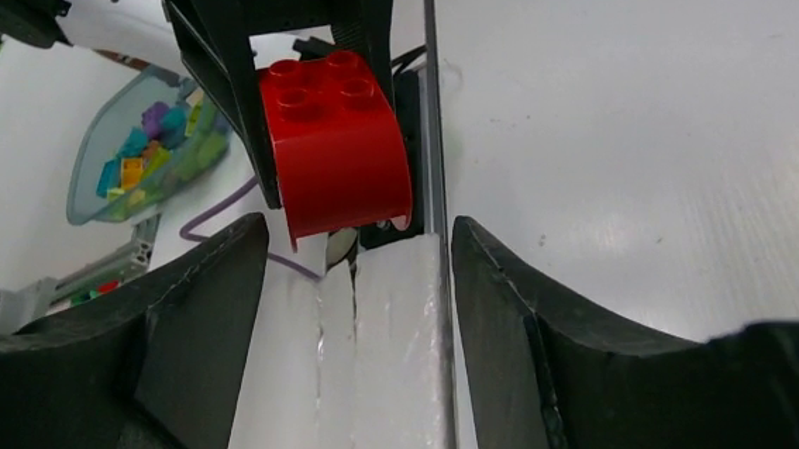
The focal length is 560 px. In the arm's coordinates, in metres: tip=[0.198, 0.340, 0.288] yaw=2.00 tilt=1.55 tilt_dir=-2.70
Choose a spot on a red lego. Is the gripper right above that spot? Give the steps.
Red lego: at (343, 172)
Going straight down, the gripper lands at: (357, 224)
Error right in the picture ≈ 0.009 m (as if seen from straight overhead; perspective puts the point's pixel left of the landing spot)
Error up in the picture ≈ 0.005 m
Picture right, in the arm's axes = (cos(yaw), sin(yaw)) = (cos(2.00), sin(2.00)) = (-0.416, 0.909)
Picture up, in the arm's axes = (-sin(yaw), cos(yaw)) = (-0.909, -0.416)
Move = error right × picture right + error up × picture up = 0.009 × (-0.416, 0.909) + 0.005 × (-0.909, -0.416) = (-0.008, 0.006) m
Target = tip + move = (0.198, 0.340) + (-0.008, 0.006) = (0.190, 0.346) m
Distance to move = √((-0.008)² + 0.006²) = 0.010 m
Lined up (within 0.02 m)? 0.010 < 0.02, so yes
